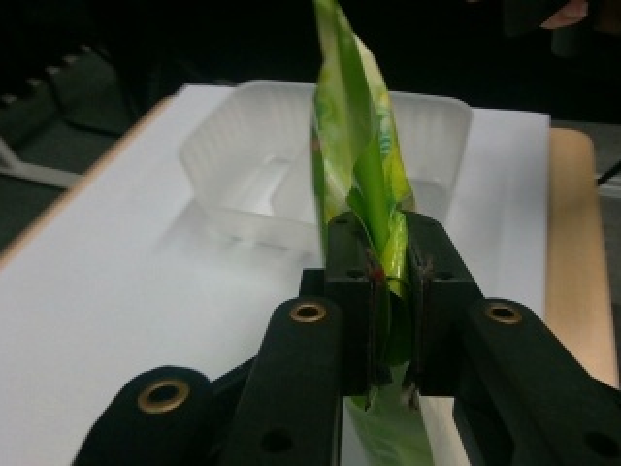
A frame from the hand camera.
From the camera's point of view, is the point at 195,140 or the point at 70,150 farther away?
the point at 70,150

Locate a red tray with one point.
red tray not found

